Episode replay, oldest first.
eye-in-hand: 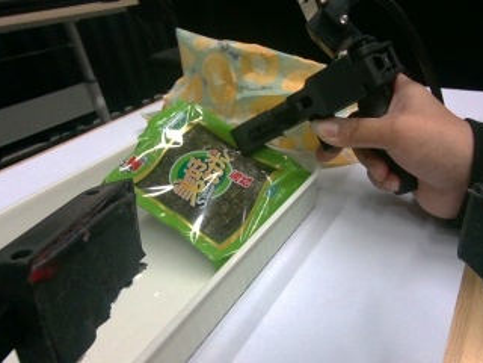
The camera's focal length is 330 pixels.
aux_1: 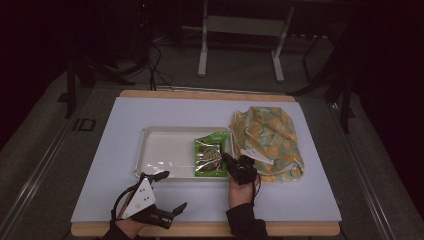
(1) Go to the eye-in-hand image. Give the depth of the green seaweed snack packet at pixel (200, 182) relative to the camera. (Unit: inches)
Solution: 10.5
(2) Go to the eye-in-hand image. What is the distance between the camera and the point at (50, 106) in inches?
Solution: 67.4
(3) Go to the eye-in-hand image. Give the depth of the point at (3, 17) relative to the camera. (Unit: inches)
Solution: 45.4
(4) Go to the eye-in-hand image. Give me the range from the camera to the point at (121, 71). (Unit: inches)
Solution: 78.3
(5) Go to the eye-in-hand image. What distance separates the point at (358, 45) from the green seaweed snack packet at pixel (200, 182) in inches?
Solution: 6.1
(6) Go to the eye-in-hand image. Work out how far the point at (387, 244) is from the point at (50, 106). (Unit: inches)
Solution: 73.2
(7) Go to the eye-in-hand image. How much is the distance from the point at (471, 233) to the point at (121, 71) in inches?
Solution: 84.9
